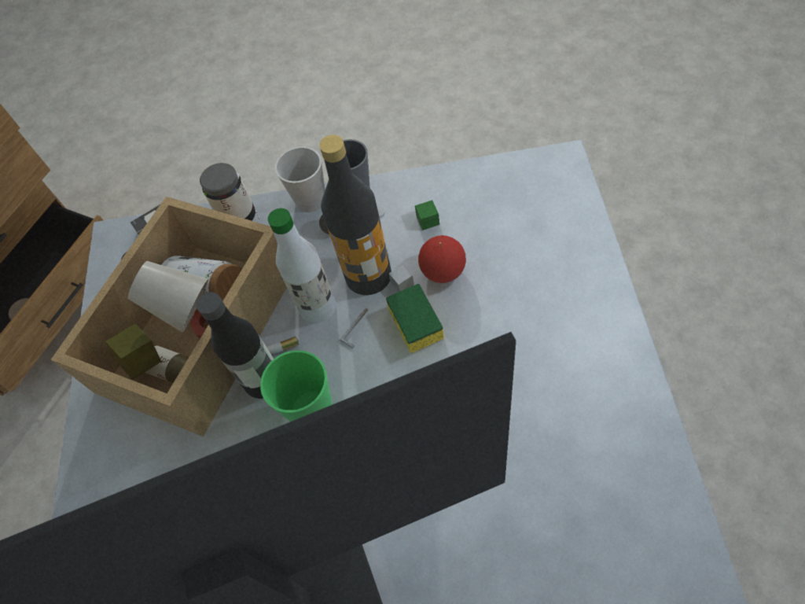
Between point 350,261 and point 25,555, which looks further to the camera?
point 350,261

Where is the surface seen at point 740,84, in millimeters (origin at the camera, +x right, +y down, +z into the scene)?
(1232, -791, 2463)

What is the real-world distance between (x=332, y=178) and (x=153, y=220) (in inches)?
13.46

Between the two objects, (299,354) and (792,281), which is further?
(792,281)

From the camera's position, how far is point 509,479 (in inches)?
35.55

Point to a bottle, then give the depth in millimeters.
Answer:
(353, 222), 913 millimeters

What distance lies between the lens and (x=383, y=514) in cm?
71.4

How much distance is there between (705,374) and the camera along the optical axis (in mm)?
1924

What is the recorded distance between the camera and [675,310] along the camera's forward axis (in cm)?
203.5

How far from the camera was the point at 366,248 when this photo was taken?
968 millimetres

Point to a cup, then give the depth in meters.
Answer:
(299, 170), 1.159 meters

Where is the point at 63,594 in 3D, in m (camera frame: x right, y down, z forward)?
(-0.276, 0.237, 0.550)

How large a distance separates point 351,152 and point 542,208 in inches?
13.07

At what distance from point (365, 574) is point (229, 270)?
1.543 ft

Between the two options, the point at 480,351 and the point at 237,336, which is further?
the point at 237,336

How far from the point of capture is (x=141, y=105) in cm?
275.7

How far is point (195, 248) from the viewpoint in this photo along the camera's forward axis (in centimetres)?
115.3

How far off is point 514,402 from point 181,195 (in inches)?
74.29

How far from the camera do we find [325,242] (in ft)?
3.723
